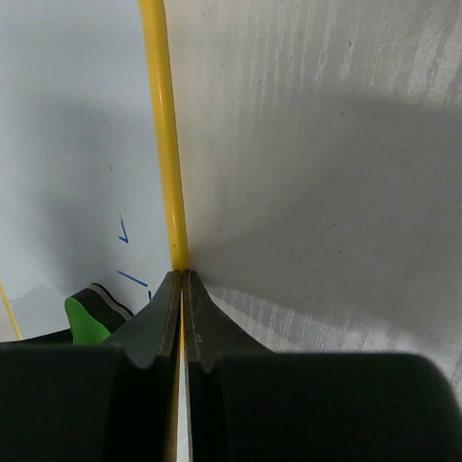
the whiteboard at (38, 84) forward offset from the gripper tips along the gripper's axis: 7.4 centimeters
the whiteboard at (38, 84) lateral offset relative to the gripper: 6.3 centimeters to the left
